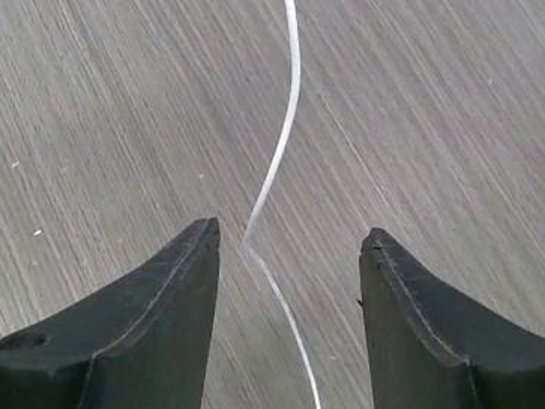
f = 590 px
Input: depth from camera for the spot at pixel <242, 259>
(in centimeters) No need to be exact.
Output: 28
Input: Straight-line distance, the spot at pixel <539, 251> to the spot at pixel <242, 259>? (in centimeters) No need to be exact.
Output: 16
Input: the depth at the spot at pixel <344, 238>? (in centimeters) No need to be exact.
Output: 29
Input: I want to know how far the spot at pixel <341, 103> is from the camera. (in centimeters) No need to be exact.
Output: 32
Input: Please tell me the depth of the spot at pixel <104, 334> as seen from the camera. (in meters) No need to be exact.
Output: 0.08
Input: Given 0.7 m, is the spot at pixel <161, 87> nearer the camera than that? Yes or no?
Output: Yes
